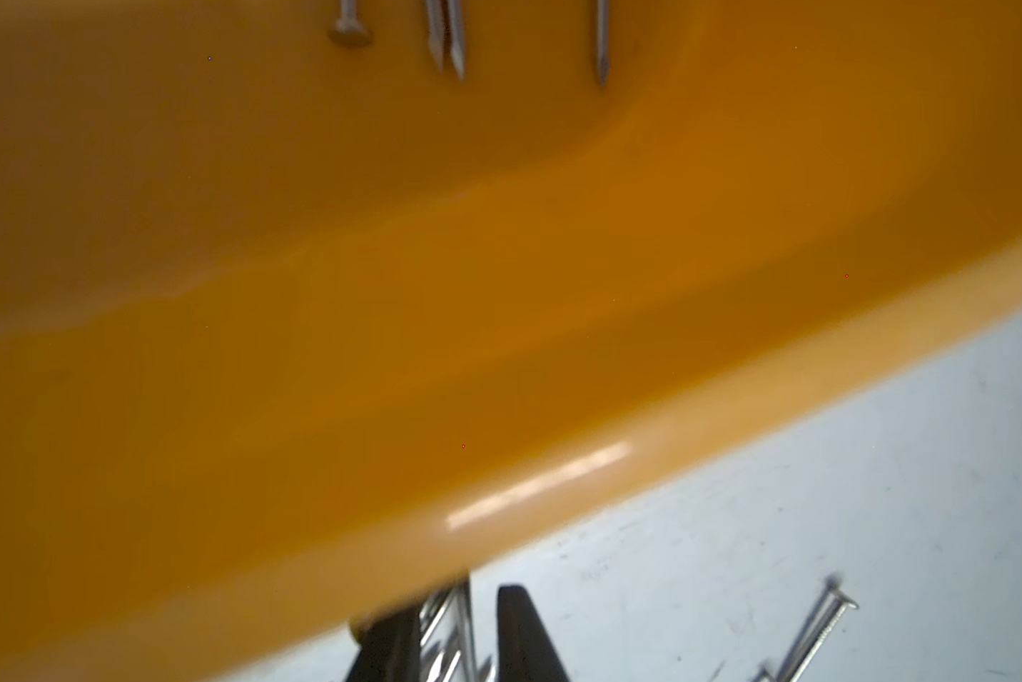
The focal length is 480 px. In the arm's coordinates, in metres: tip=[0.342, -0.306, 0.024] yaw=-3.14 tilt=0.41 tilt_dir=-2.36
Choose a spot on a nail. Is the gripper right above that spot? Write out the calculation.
Nail: at (350, 32)
Going straight down, the gripper lands at: (453, 576)
Error right in the image: about -0.017 m
Error up in the image: about 0.097 m
Image right, in the arm's axes = (cos(yaw), sin(yaw)) = (cos(-3.14), sin(-3.14)) = (-1.000, -0.002)
Image up, in the arm's axes = (-sin(yaw), cos(yaw)) = (0.002, -1.000)
Move = error right * image right + error up * image up = -0.017 * (-1.000, -0.002) + 0.097 * (0.002, -1.000) = (0.017, -0.097) m
New position = tip + move = (0.342, -0.306) + (0.017, -0.097) = (0.359, -0.403) m
Length of the move = sqrt(0.017^2 + (-0.097)^2) = 0.098 m
Lined up (within 0.02 m)? 0.098 >= 0.02, so no
